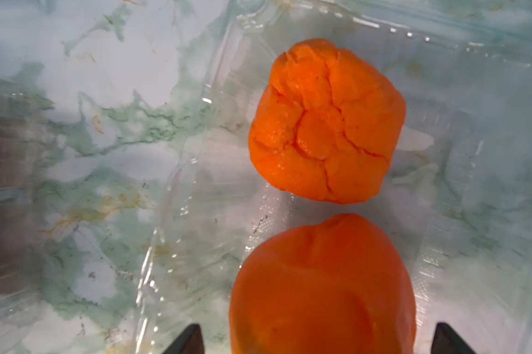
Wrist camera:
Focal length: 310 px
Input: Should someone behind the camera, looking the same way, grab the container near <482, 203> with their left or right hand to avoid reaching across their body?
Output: right
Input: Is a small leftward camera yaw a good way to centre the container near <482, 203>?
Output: no
